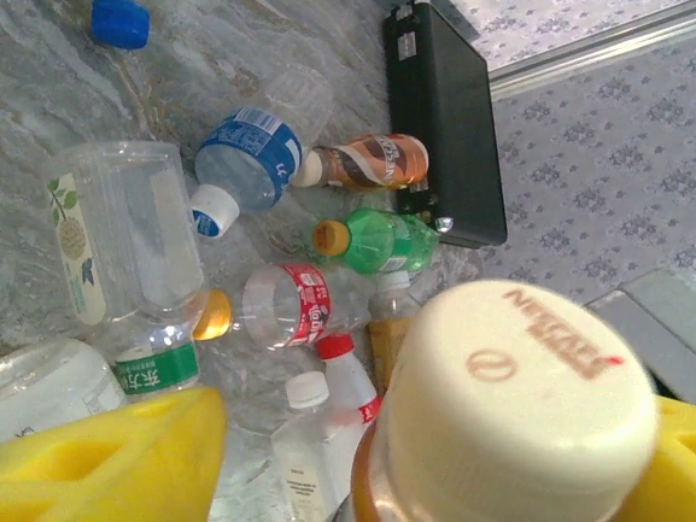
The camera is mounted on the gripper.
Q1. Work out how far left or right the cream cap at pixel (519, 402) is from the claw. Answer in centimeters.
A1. 1.3 cm right

